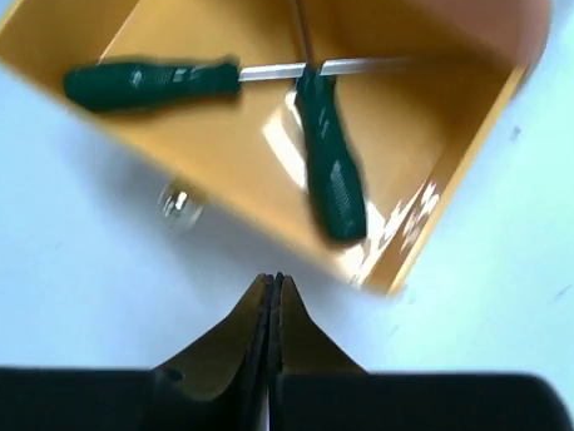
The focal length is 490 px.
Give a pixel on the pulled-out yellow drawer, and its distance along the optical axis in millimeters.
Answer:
(233,139), 286 millimeters

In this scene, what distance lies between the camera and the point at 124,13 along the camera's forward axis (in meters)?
0.294

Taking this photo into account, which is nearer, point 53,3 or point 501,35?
point 501,35

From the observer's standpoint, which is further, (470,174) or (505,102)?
(470,174)

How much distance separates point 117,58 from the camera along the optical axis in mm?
296

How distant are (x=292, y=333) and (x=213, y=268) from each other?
0.286 meters

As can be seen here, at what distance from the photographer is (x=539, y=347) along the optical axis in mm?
354

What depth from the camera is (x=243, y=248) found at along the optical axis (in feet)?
1.238

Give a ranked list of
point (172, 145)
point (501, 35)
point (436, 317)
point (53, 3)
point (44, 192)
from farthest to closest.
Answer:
point (44, 192), point (436, 317), point (172, 145), point (53, 3), point (501, 35)

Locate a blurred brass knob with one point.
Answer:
(179, 202)

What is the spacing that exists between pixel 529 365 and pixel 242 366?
13.40 inches

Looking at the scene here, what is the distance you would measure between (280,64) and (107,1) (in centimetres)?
10.2

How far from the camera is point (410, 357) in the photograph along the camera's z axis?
1.174 feet

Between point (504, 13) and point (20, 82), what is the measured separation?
1.228 feet

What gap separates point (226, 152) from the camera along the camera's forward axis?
0.286m

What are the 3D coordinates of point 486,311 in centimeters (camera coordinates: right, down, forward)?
(14.9, 7.2, 36.0)

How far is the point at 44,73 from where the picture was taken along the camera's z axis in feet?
0.865

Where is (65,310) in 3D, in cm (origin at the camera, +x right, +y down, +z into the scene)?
(-17.0, 7.3, 37.7)

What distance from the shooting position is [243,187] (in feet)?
0.926
